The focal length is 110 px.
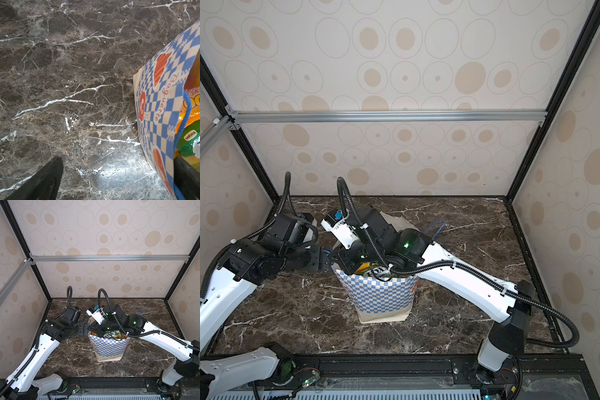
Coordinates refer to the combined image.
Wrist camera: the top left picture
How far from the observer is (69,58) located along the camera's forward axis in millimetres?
383

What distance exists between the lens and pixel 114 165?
12.76 inches

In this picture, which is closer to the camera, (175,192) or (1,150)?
(175,192)

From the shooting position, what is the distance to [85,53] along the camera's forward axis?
38.0cm

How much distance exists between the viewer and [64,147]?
34.6cm

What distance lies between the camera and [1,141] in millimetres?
365

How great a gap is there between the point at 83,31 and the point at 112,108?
10.39 inches

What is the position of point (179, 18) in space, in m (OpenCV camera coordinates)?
(0.290, -0.281, 0.369)

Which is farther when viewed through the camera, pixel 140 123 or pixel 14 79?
pixel 14 79

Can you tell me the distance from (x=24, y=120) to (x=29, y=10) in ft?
1.13

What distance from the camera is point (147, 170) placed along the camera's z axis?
0.31 m

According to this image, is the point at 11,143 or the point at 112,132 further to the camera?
the point at 11,143

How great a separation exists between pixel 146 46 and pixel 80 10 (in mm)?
254

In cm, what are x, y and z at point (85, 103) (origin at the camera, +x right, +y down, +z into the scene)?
(-4.1, 1.0, 35.7)

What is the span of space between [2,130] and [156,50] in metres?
0.53

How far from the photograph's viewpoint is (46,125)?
1.178 feet

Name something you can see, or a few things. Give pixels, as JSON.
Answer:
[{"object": "thin blue cord handle", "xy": [188, 108]}]

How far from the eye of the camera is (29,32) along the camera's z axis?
0.41 m
